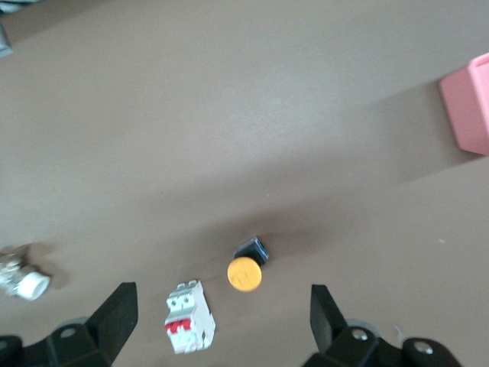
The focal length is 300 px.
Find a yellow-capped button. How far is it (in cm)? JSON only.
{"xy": [244, 272], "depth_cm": 33.3}
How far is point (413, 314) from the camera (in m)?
0.402
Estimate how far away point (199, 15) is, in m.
0.377
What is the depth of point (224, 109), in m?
0.389
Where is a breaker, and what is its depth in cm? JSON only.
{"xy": [189, 328], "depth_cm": 35.6}
